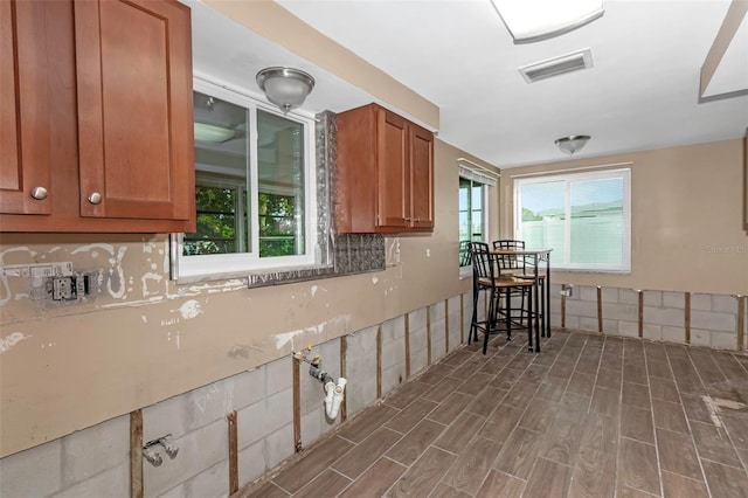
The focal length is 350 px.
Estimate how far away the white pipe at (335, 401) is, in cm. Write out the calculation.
Edge pixels: (339, 377), (331, 420)
Actual size ≈ 24.2 cm
Size in the image = √((339 − 331)² + (420 − 377)²) = 44 px
Depth = focal length × actual size ÷ size in the image = 350 × 24.2 ÷ 44 = 192.5 cm
